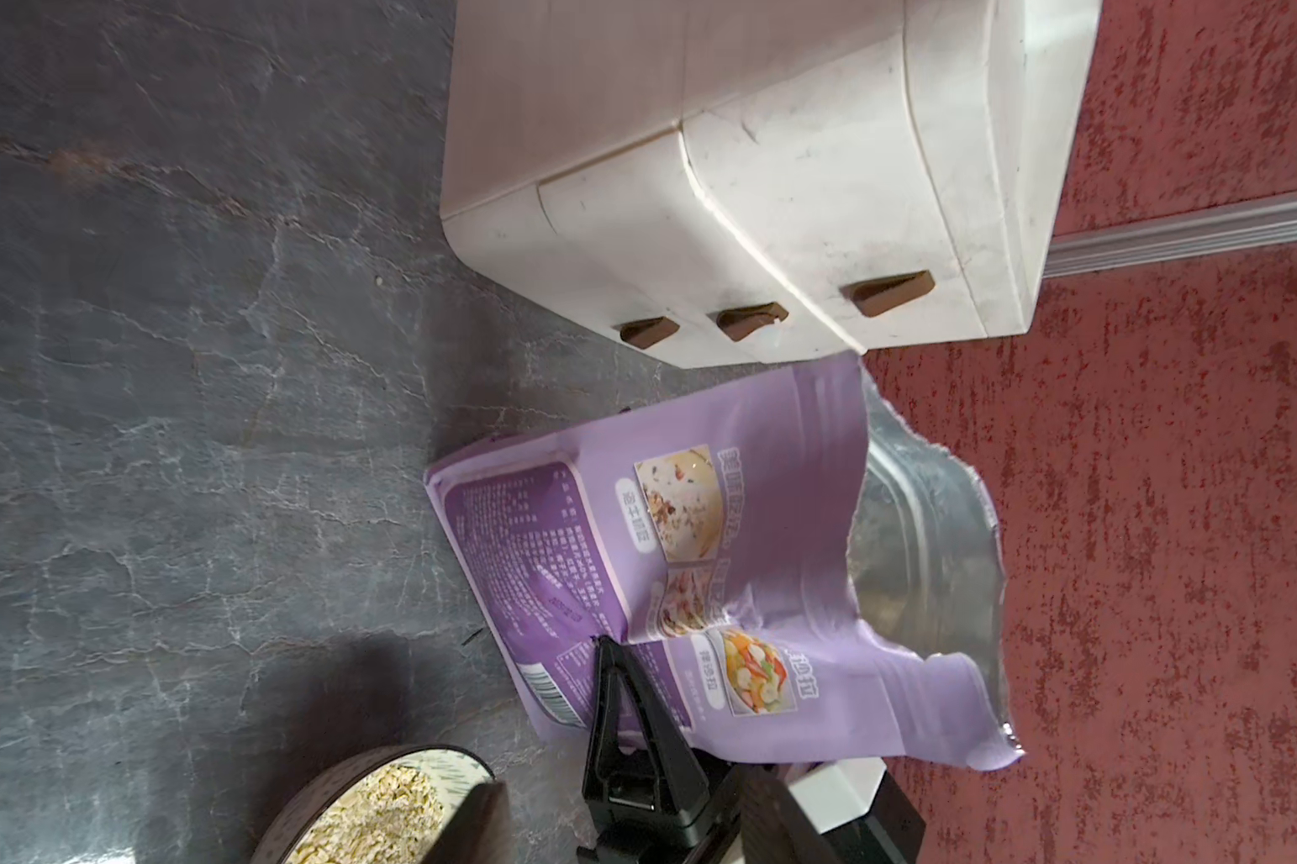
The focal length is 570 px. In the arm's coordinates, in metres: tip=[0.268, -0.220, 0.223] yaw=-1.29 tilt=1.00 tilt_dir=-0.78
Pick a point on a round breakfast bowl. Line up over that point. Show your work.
Round breakfast bowl: at (450, 765)
Where the gripper would land: (188, 609)
Offset right in the picture: about 0.080 m
Offset up in the picture: about -0.075 m
Picture right, in the arm's axes = (cos(yaw), sin(yaw)) = (cos(-1.29), sin(-1.29)) = (0.277, -0.961)
Picture up, in the arm's axes = (-sin(yaw), cos(yaw)) = (0.961, 0.277)
Move = offset right * picture right + offset up * picture up = 0.080 * (0.277, -0.961) + (-0.075) * (0.961, 0.277) = (-0.050, -0.098) m
New position = tip + move = (0.268, -0.220) + (-0.050, -0.098) = (0.218, -0.318) m
Distance to move = sqrt((-0.050)^2 + (-0.098)^2) = 0.110 m
Lined up already (within 0.02 m)? 0.110 >= 0.02, so no
